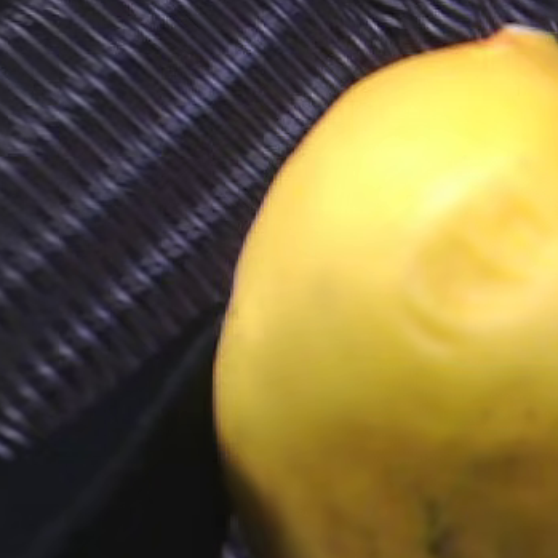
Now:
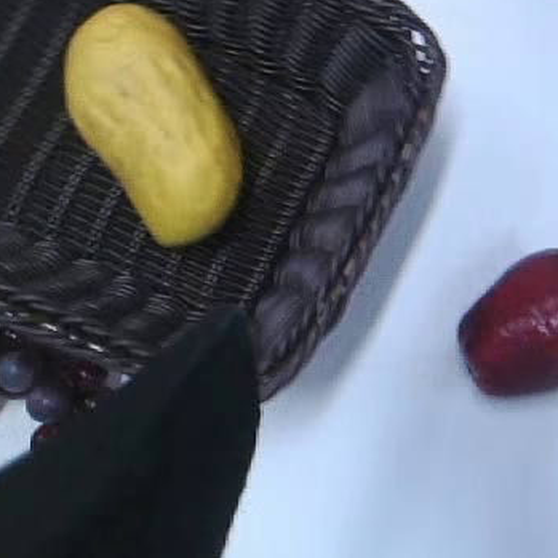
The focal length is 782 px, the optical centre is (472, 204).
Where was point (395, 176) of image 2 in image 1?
out of view
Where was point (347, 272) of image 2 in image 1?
out of view
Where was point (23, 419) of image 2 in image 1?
out of view
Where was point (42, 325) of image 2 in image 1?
out of view
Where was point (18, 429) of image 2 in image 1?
out of view
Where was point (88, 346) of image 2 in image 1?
out of view
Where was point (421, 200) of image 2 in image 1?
out of view
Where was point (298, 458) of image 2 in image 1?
out of view
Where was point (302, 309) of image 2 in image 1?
out of view
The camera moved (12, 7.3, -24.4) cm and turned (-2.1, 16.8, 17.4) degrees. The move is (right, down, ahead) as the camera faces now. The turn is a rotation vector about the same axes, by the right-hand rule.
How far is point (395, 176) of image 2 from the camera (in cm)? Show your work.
Match in image 1: out of view, so can't triangulate
Estimated depth ≈ 33.6 cm
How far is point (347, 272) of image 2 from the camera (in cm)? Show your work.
Match in image 1: out of view, so can't triangulate
Estimated depth ≈ 32.3 cm
